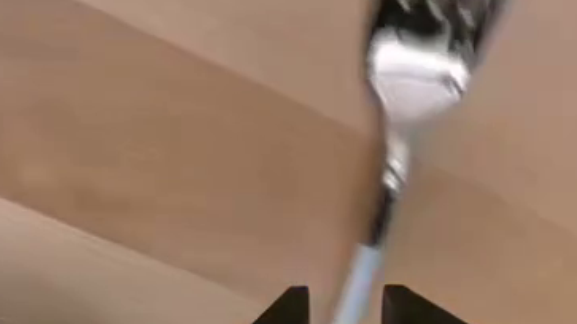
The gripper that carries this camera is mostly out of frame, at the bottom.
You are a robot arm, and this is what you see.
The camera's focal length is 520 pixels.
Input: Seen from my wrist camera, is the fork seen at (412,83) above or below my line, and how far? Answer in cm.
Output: Roughly 4.6 centimeters up.
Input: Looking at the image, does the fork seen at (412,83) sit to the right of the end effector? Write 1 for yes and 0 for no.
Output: 1
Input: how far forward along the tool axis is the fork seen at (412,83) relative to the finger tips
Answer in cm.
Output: 1.8 centimeters along the approach axis.
